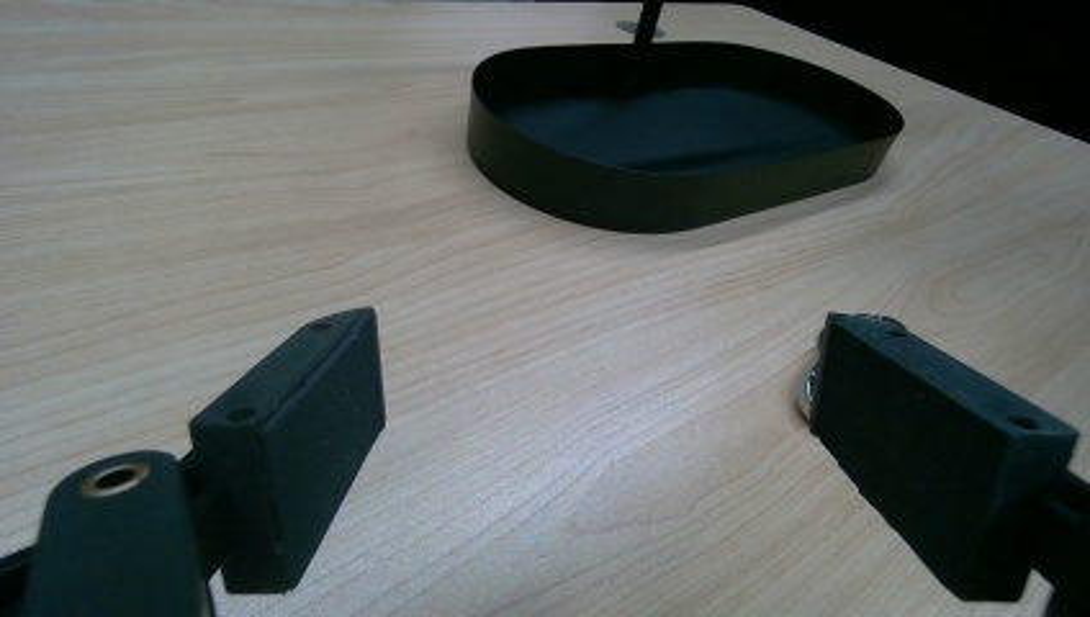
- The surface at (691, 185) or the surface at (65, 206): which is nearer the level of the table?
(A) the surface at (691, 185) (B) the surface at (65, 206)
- B
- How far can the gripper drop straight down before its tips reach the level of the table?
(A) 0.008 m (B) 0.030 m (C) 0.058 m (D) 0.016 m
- C
